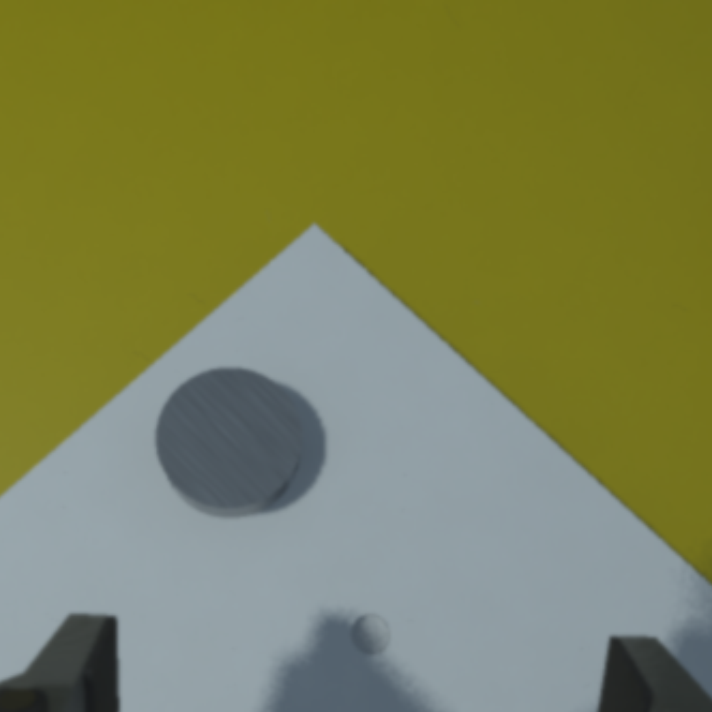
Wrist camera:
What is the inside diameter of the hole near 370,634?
1.0 centimeters

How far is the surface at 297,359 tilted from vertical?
90 degrees

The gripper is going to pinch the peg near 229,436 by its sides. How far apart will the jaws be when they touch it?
3.7 centimeters

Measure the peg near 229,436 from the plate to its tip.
1.3 centimeters

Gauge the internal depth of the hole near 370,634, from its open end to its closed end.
0.4 centimeters

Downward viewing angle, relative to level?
68 degrees

